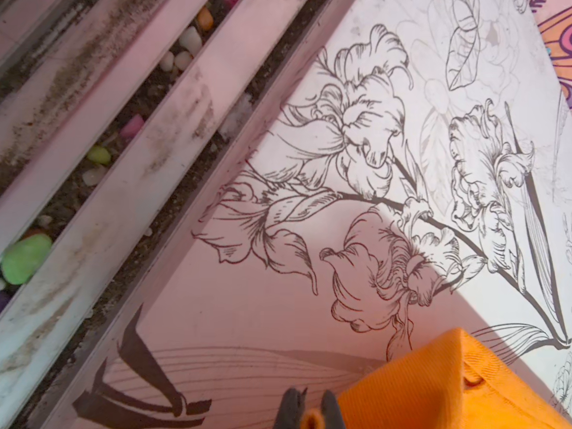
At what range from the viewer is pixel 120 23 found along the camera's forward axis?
0.146 meters

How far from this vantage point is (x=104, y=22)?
0.475 ft

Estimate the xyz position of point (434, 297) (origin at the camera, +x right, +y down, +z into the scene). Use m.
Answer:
(0.086, 0.045, 0.184)

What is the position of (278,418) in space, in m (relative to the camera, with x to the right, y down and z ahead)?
(-0.002, 0.047, 0.080)

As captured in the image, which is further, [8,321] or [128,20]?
[128,20]

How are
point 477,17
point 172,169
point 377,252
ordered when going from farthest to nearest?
point 477,17 → point 377,252 → point 172,169

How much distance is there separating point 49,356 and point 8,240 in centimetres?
3.8

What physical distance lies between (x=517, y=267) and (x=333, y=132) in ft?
0.593

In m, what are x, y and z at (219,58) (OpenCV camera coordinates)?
(-0.026, -0.058, 0.136)

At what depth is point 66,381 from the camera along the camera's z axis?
4.82 inches

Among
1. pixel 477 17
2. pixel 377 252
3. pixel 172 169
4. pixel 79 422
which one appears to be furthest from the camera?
pixel 477 17

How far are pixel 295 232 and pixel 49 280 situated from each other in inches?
3.39

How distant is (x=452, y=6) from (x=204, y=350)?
0.651 ft

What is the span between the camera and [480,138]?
0.193 meters

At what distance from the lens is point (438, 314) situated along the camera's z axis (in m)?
0.187

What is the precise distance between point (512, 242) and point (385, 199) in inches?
5.01

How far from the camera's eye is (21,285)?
11.3 centimetres

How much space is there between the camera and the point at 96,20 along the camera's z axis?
144 millimetres

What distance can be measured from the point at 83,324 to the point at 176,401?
42 millimetres

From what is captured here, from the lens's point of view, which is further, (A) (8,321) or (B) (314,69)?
(B) (314,69)

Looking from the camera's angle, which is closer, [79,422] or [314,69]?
[79,422]

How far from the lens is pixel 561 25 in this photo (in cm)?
23.6

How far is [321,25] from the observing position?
0.151 metres
